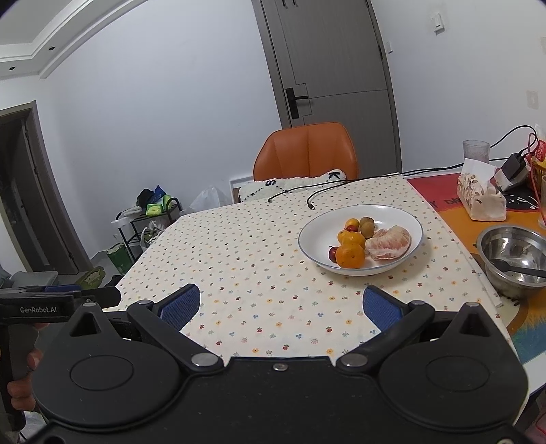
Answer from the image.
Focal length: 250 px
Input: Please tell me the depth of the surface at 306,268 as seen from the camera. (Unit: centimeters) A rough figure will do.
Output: 41 centimeters.
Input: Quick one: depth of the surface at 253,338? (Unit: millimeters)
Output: 298 millimeters.
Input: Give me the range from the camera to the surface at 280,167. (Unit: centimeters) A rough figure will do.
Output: 114 centimeters.
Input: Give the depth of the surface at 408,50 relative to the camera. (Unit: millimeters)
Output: 1130 millimeters.
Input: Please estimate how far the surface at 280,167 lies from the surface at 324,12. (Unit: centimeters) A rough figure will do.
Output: 138 centimeters.
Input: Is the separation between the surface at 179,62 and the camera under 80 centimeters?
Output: Nope.
